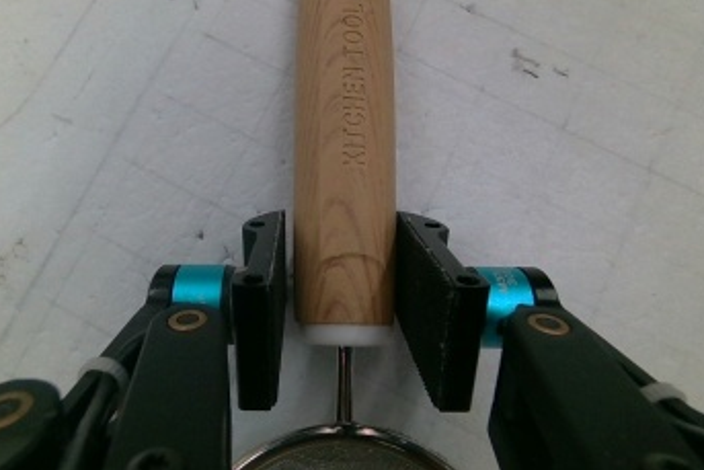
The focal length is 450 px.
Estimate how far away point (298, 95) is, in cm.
9.3
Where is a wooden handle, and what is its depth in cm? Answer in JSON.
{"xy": [343, 134], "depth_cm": 8.6}
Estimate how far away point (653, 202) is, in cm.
11.2
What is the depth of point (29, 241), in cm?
11.1
